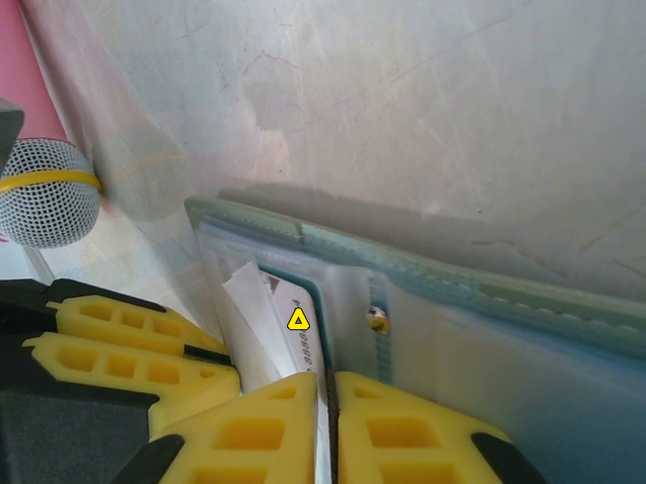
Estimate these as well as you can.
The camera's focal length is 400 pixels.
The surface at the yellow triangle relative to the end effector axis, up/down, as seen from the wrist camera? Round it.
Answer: up 1 cm
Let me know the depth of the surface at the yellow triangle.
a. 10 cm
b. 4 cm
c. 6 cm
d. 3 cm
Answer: a
